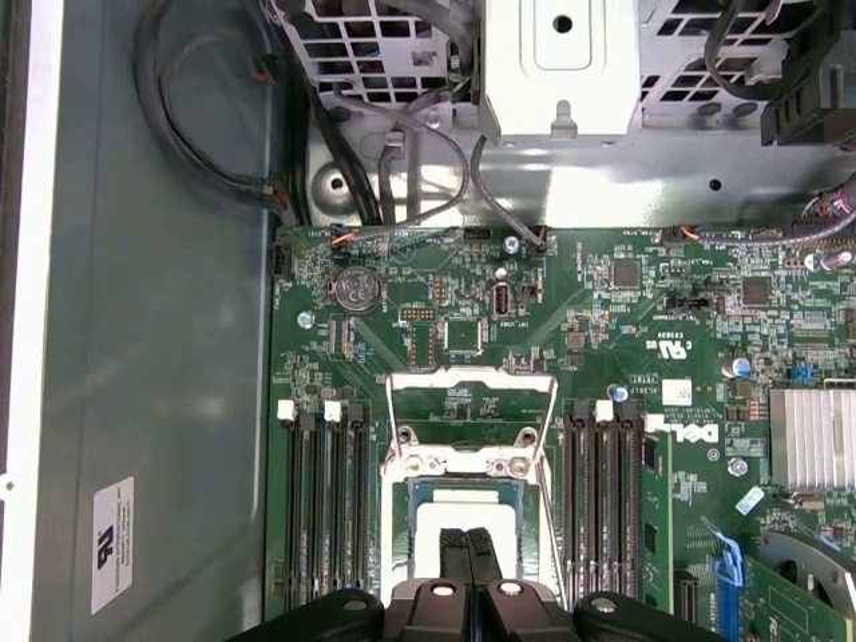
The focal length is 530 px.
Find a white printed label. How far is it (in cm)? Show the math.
Pixel: (114, 502)
Endpoints: (111, 600), (113, 486)
Size in the image = √((113 - 111)² + (600 - 486)²) = 114 px
Physical size ≈ 2.9 cm
Distance = focal length · physical size / size in the image = 530 · 2.9 / 114 = 13.5 cm
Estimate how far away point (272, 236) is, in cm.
24.6
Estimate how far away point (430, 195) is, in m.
0.261
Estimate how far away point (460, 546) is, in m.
0.137
